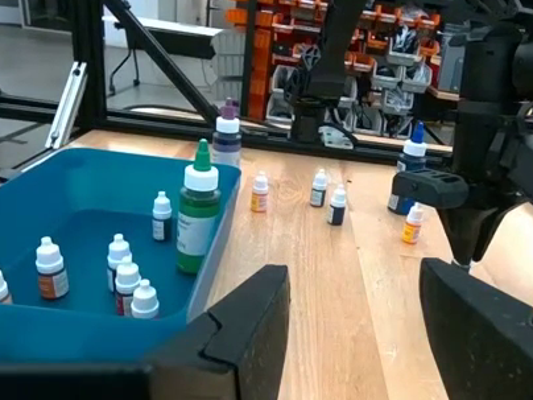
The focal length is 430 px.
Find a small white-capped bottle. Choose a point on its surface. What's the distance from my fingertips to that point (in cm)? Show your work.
Where the fingertips would meet: at (357, 274), depth ≈ 10.9 cm
Small white-capped bottle: at (53, 280), depth ≈ 31.4 cm
Forward = object depth - fingertip depth = 31.4 - 10.9 = 20.5 cm
Right of the fingertips ≈ -20.5 cm
Down from the fingertips ≈ 4.0 cm
Straight-line distance = √(forward² + right² + down²) = √(20.5² + (-20.5)² + 4.0²) = 29.3 cm
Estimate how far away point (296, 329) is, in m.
0.33
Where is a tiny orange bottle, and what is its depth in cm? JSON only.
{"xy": [410, 234], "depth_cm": 48.5}
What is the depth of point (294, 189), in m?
0.59
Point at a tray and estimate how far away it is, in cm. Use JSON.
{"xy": [79, 198], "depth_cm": 44.6}
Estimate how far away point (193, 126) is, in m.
0.73
